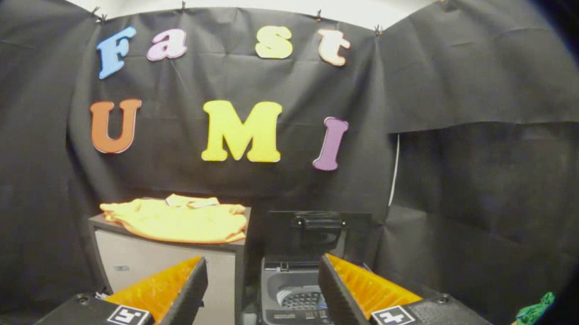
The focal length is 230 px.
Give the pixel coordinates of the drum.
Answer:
(301, 299)

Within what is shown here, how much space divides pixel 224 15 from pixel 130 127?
2.750ft

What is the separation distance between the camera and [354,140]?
117.5 centimetres

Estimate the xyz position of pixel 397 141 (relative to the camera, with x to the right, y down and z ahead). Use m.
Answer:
(0.580, -0.132, 1.120)

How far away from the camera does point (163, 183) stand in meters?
0.95

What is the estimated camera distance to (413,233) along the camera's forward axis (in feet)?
3.05

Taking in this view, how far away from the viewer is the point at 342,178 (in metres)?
1.18

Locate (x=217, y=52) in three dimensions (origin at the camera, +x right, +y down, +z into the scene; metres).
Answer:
(-0.334, -0.623, 0.950)

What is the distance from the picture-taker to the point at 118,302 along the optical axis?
0.200 feet

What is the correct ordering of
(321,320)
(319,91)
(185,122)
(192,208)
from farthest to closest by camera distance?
(319,91), (185,122), (192,208), (321,320)

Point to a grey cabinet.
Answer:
(160, 263)

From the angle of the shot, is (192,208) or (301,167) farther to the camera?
(301,167)

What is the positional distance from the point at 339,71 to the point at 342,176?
65.6cm

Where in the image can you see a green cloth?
(536, 310)

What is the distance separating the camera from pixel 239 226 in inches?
19.92

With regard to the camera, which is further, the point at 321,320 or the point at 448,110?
the point at 448,110

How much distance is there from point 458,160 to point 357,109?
612mm

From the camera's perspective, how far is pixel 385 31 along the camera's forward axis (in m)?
1.09

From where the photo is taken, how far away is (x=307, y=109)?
1.08m

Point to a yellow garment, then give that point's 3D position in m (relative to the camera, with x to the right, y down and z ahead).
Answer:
(180, 220), at (-0.265, 0.161, 0.495)

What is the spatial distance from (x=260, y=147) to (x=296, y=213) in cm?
44.2
